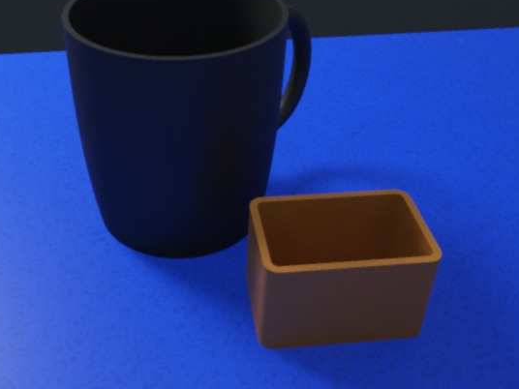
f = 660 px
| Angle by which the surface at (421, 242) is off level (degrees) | 89 |
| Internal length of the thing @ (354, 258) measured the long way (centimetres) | 6.3 |
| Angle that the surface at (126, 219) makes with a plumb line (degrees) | 7 |
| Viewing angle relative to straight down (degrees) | 52 |
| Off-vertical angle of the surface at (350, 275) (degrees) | 0 |
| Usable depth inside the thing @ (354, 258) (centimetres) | 4.0 |
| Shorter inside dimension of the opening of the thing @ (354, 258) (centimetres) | 3.8 |
